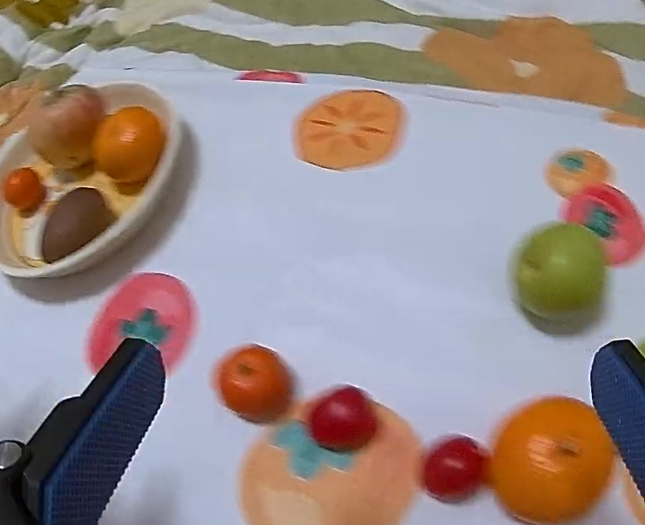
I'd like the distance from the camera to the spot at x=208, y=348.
approximately 300 mm

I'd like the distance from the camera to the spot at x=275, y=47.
approximately 759 mm

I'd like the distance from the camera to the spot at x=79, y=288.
approximately 342 mm

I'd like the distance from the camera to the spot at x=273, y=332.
approximately 298 mm

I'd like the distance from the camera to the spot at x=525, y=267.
approximately 254 mm

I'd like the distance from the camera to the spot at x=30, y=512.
approximately 66 mm

